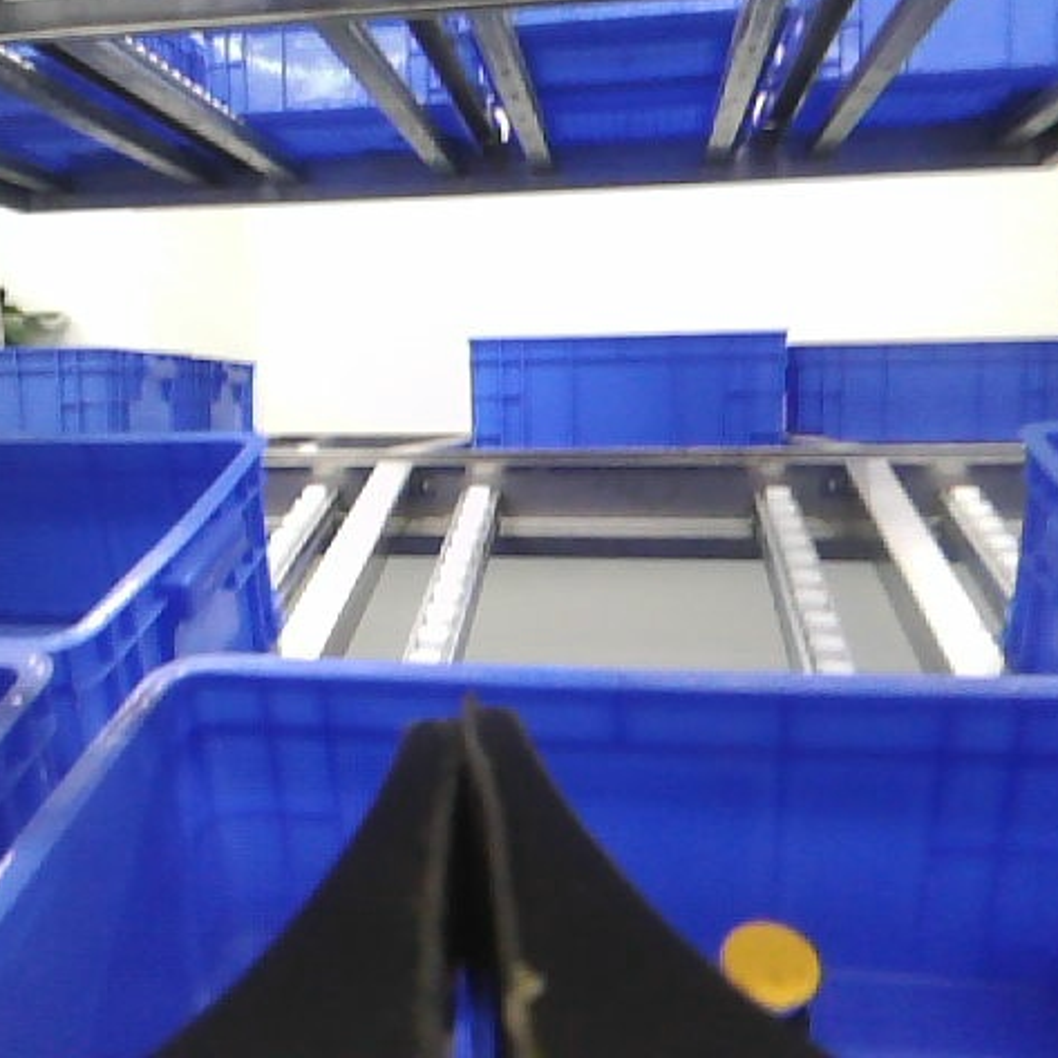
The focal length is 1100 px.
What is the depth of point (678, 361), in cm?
148.6
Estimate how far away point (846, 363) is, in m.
1.77
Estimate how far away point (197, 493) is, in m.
0.84
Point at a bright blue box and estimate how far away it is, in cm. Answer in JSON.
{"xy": [629, 388], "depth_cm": 150.2}
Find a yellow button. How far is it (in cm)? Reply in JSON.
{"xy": [768, 958], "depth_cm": 43.8}
